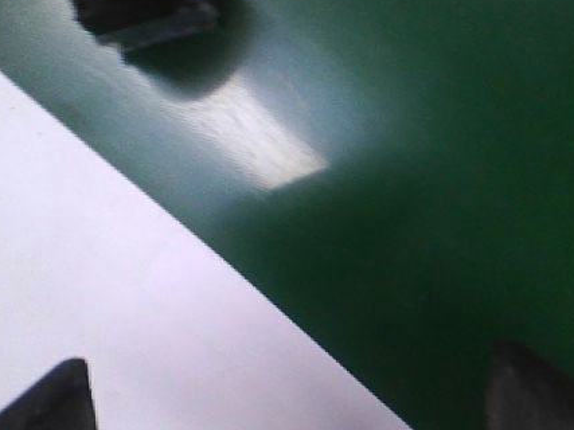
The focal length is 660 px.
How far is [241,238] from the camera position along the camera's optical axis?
0.21 m

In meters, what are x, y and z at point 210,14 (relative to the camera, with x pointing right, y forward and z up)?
(-0.023, 0.198, 0.060)

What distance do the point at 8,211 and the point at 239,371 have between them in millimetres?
119

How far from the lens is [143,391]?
0.28 metres

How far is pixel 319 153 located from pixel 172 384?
134 mm

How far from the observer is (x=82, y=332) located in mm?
283

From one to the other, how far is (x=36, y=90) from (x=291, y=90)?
0.261 ft

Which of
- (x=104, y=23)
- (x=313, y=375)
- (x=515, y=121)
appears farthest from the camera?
(x=313, y=375)

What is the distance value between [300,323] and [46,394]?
4.61 inches

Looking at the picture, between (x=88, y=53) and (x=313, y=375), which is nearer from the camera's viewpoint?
(x=88, y=53)

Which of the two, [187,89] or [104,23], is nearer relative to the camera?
[104,23]

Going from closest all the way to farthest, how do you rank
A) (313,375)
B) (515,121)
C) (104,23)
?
1. (104,23)
2. (515,121)
3. (313,375)

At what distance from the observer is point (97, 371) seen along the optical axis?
284mm

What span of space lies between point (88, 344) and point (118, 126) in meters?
0.12

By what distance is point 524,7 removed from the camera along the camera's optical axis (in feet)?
0.66

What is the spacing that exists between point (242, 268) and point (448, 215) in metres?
0.07

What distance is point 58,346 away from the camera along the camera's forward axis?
0.28 metres

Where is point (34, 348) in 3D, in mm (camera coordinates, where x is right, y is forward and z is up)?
(-108, 284, -57)

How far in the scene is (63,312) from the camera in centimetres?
28.3

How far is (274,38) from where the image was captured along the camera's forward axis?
8.08 inches

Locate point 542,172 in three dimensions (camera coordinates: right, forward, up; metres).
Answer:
(0.078, 0.203, 0.013)

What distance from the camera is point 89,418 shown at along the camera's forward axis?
11.1 cm

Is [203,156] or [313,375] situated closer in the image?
[203,156]
